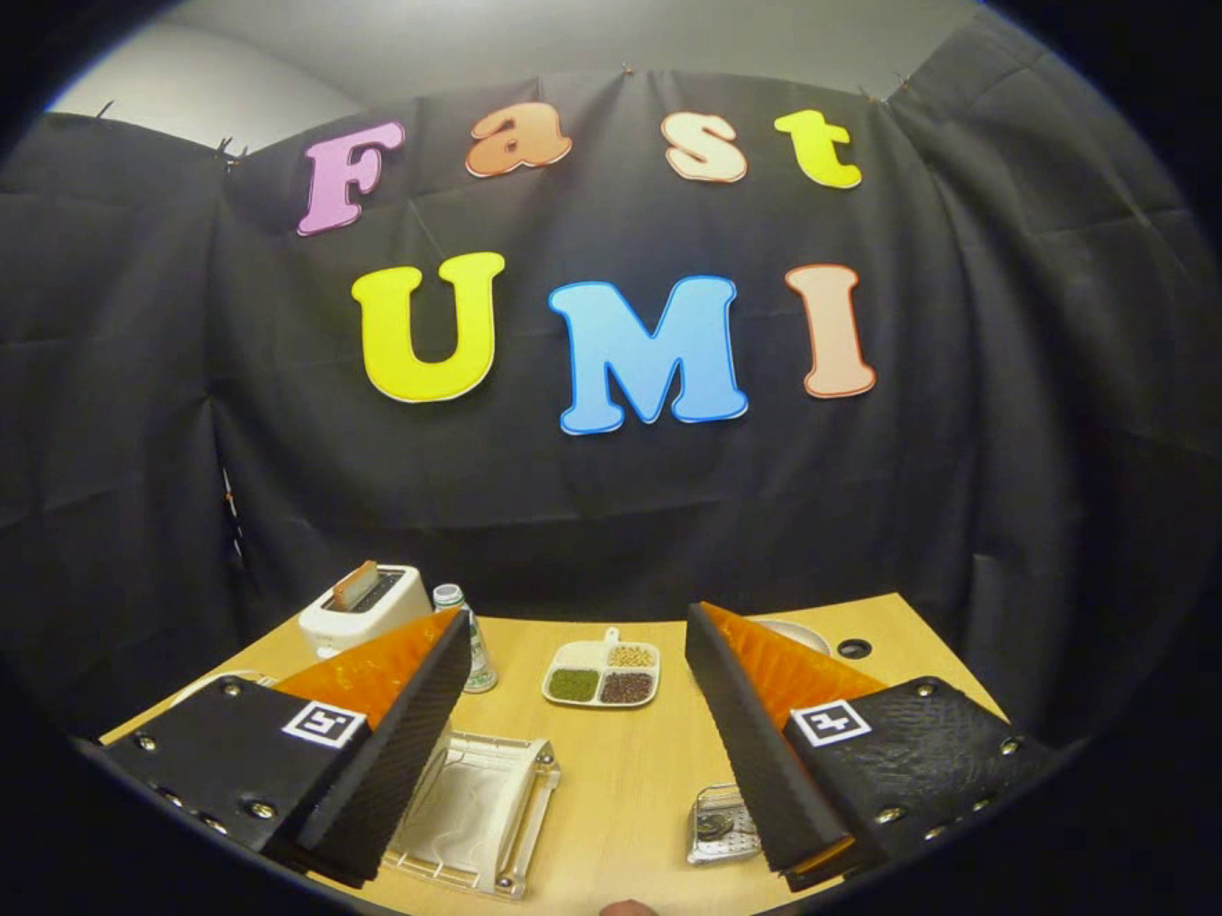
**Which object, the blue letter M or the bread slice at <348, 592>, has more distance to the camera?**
The blue letter M.

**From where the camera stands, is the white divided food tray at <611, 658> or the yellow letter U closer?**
The white divided food tray.

